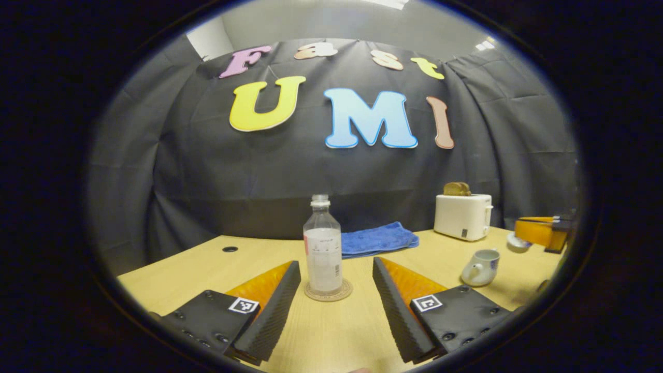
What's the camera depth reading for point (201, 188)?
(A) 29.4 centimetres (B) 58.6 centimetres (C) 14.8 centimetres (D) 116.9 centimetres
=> B
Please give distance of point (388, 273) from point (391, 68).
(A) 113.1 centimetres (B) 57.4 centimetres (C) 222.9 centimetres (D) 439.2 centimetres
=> A
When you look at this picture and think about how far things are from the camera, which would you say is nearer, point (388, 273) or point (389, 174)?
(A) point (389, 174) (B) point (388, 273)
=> B
